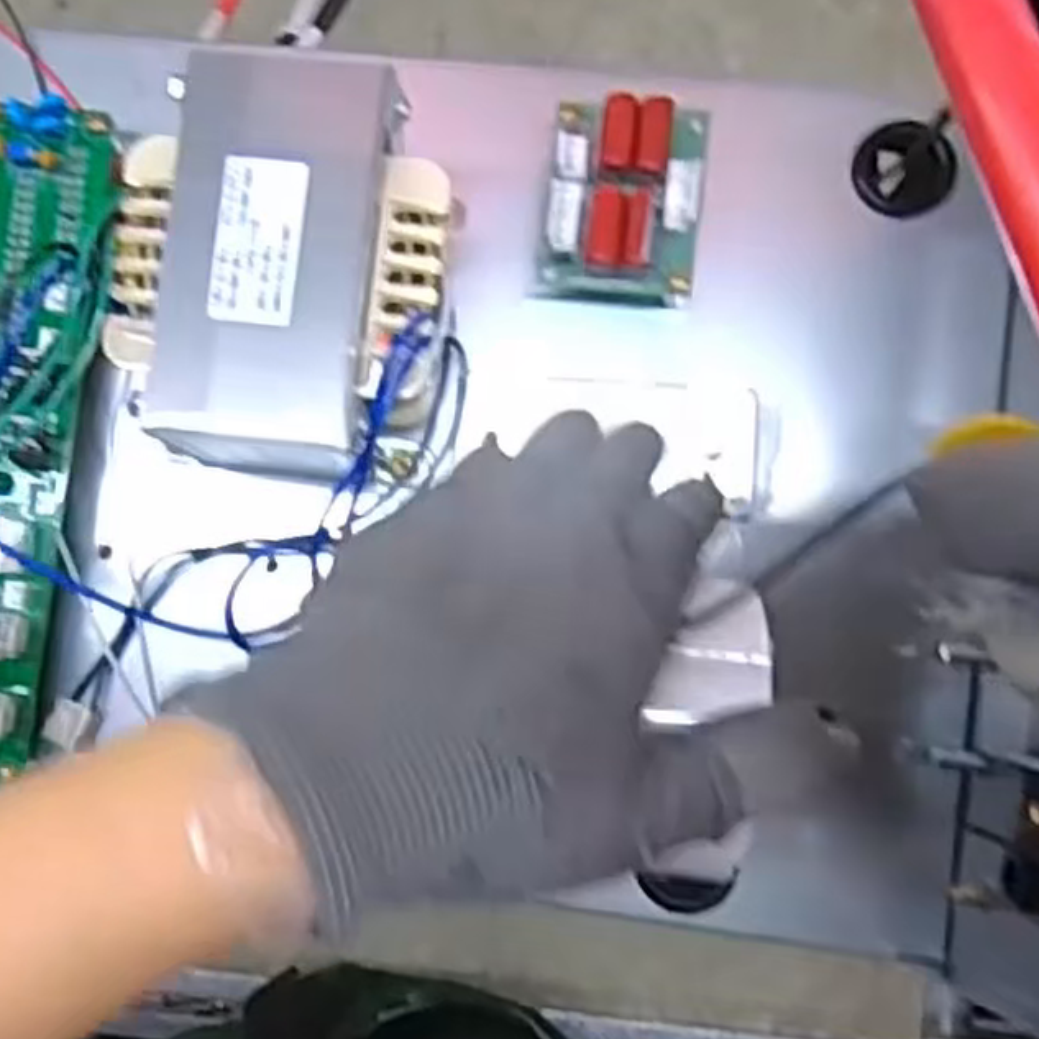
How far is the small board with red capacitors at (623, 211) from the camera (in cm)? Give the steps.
Opposite edges: (618, 90), (618, 304)
Real size ≈ 6.3 cm
Size in the image = 304 - 90 = 214 px
Focal length ≈ 1160 px
Distance from the camera = focal length * real size / size in the image = 1160 * 6.3 / 214 = 34.1 cm
